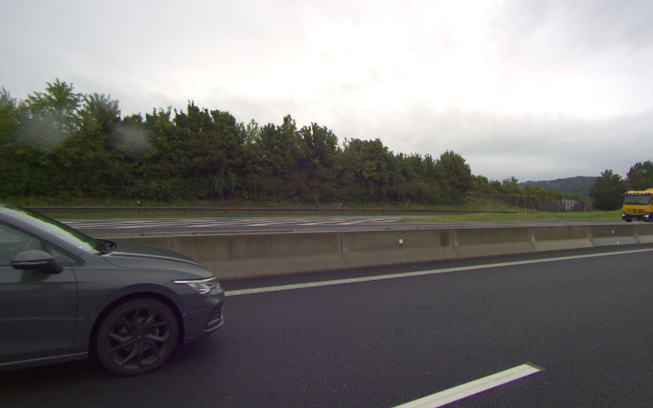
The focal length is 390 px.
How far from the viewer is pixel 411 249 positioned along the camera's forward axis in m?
9.46

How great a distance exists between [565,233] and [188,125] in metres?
38.0

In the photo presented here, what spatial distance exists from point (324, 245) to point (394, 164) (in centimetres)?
5674

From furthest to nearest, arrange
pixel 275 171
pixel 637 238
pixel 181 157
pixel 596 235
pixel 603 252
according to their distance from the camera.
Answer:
pixel 275 171, pixel 181 157, pixel 637 238, pixel 596 235, pixel 603 252

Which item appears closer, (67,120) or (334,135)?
(67,120)

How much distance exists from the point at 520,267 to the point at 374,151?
181 feet

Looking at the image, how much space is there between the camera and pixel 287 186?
49.0 meters

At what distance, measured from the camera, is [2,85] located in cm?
4182

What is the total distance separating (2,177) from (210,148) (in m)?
17.7

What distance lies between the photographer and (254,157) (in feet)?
155

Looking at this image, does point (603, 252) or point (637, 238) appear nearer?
point (603, 252)

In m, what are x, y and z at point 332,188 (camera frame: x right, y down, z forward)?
(0.84, -2.06, 53.83)

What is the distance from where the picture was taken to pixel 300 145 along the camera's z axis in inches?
2066

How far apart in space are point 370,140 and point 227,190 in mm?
27149

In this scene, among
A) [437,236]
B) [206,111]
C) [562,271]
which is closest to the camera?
[562,271]

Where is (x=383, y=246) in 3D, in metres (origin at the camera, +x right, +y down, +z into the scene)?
(1.33, 0.96, 9.12)

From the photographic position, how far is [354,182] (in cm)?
5765

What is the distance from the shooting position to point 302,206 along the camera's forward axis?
45143 millimetres

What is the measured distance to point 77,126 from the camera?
1578 inches

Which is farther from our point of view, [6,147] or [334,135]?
[334,135]

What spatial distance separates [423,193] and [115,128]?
1951 inches

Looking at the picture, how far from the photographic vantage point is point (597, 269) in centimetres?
875

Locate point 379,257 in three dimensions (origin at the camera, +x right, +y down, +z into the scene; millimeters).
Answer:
(1211, 1170, 8857)
